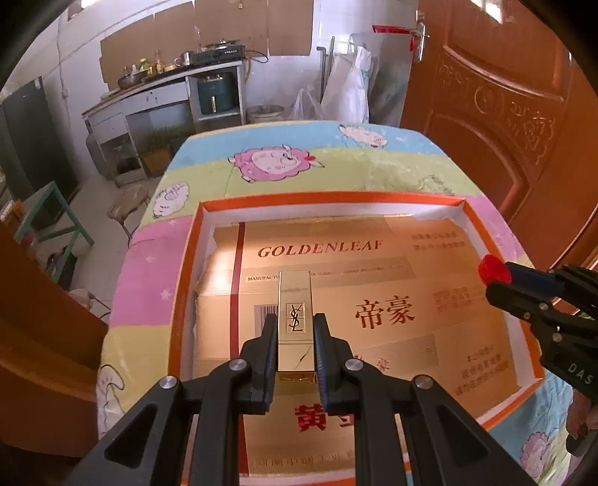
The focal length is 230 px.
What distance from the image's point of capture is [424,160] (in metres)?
0.339

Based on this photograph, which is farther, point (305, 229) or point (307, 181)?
point (307, 181)

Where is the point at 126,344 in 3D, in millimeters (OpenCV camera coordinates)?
(-143, 69, 143)

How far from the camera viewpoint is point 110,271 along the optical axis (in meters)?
0.972

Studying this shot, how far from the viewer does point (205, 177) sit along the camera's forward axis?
28.6 cm

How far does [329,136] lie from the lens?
1.194ft

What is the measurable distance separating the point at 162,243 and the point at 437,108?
90.6 centimetres

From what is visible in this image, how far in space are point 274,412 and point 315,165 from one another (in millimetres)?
292

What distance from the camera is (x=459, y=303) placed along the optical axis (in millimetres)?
168

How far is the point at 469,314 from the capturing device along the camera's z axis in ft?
0.529

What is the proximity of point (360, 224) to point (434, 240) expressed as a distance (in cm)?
8.4

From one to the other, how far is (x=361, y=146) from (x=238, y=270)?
30.1 cm

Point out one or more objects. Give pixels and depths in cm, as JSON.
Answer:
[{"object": "gold lipstick case", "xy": [295, 318], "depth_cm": 11.3}, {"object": "red bottle cap", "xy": [494, 269], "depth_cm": 11.9}, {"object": "pastel cloth", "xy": [336, 164], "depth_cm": 30.2}, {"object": "shallow orange-rimmed box", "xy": [329, 196], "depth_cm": 21.0}]

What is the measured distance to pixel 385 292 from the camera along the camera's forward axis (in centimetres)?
17.6

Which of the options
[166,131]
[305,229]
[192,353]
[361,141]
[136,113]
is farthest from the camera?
[166,131]

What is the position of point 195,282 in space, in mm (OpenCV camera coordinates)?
(-82, 17, 171)

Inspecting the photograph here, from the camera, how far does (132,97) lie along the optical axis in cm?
88.9

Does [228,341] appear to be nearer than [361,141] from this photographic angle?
Yes
